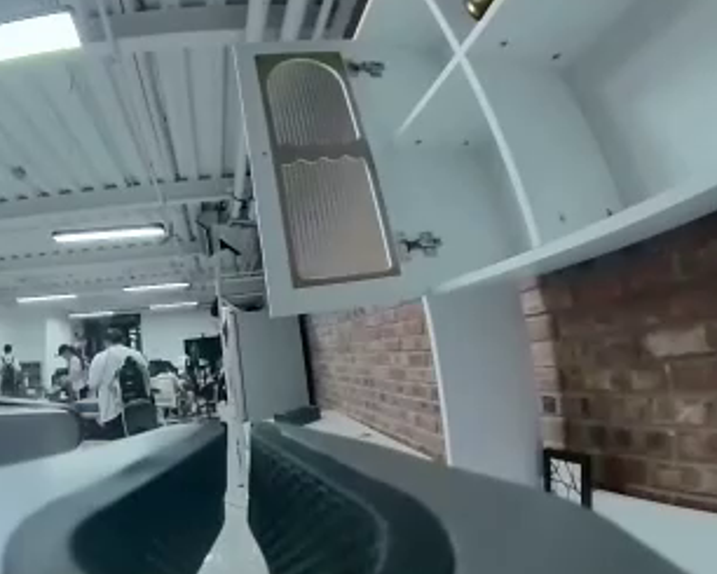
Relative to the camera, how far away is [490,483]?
0.261ft

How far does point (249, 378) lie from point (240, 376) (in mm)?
70

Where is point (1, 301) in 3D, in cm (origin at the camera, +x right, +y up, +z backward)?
(-376.4, -25.0, -256.2)

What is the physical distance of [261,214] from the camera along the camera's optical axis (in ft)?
2.064

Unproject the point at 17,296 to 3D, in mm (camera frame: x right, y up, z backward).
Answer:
(-3583, -187, -2660)

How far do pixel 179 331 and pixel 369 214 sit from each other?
3.357 metres

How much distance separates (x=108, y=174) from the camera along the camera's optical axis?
8.071 ft

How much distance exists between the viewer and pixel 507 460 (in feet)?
2.344

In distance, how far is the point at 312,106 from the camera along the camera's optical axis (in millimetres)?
710

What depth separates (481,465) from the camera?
2.264 ft

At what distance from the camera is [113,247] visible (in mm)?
3073

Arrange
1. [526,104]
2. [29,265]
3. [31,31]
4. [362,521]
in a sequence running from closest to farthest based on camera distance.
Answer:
1. [362,521]
2. [526,104]
3. [31,31]
4. [29,265]

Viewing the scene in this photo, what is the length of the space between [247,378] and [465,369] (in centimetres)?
203.0

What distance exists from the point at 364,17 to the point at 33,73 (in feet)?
6.468

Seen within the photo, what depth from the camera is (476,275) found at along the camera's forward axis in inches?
22.02

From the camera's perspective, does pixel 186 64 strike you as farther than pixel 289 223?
Yes

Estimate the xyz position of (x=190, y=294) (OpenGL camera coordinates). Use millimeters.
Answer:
(-1728, -95, -3421)

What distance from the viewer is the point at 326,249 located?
65.7 cm

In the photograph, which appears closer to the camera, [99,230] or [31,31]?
[31,31]

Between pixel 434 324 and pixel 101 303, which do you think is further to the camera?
pixel 101 303

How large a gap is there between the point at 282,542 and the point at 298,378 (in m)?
2.593

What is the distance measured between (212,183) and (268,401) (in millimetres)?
2062

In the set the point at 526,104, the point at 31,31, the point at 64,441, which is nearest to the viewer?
the point at 64,441
